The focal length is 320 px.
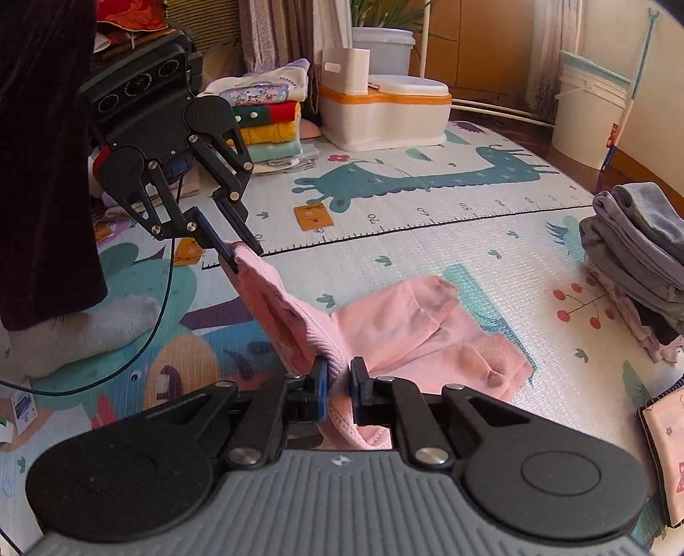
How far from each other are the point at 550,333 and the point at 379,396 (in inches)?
14.89

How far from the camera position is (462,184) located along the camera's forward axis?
26.12 inches

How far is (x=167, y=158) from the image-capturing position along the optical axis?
19.4cm

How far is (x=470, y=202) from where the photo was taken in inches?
23.73

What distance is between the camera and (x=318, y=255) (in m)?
0.480

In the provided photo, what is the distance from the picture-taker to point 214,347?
360 millimetres

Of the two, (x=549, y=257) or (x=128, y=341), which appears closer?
(x=128, y=341)

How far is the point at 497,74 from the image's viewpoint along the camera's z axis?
4.195ft

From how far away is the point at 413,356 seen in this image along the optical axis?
12.92 inches

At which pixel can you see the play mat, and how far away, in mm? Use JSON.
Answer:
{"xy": [427, 239], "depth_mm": 507}

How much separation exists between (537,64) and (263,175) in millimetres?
1584

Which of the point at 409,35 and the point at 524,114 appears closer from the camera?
the point at 409,35

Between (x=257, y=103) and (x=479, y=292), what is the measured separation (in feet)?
1.760

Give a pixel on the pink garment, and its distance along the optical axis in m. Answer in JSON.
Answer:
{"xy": [406, 324], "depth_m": 0.350}

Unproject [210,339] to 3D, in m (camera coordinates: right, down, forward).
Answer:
(-0.157, 0.063, 0.368)

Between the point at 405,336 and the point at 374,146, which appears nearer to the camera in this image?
the point at 405,336

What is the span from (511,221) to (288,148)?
484mm

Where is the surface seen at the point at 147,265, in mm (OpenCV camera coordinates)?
(-328, -40, 478)

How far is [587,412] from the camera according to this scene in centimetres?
27.3
